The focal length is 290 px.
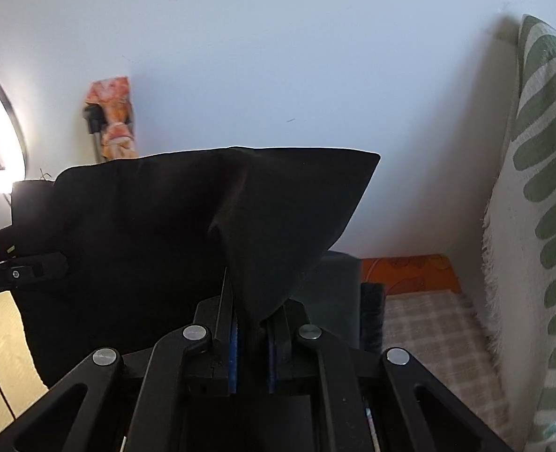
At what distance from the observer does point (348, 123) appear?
33.8 centimetres

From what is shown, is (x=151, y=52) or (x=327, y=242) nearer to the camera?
(x=327, y=242)

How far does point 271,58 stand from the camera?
0.965 feet

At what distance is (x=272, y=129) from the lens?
34.8cm

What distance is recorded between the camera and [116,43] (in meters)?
0.27

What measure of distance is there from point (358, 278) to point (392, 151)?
0.587ft

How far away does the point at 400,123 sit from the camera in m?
0.33

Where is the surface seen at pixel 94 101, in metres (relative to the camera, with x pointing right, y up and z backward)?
(-0.224, 0.153, -0.279)

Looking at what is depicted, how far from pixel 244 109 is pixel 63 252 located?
0.26 m

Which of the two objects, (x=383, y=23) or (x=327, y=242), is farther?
(x=383, y=23)

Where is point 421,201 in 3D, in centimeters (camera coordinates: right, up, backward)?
(21.9, 3.3, -39.9)

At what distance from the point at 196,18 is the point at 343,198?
29.8cm

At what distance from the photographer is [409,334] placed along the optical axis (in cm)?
35.4

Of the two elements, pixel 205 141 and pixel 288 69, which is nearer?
pixel 288 69

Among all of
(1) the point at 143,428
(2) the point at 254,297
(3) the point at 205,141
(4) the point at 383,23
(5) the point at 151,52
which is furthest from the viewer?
(3) the point at 205,141

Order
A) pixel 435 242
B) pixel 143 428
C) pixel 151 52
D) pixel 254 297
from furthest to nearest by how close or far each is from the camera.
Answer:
pixel 435 242 → pixel 151 52 → pixel 254 297 → pixel 143 428

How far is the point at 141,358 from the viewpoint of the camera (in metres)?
0.07

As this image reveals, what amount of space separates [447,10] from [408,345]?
1.410 ft

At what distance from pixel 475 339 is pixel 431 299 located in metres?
0.10

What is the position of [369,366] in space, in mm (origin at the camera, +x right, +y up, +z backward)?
(26, -39, -70)

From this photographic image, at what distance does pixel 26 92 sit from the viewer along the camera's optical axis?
297 millimetres

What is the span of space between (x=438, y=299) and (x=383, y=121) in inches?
10.99

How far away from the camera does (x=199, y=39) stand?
0.914 feet
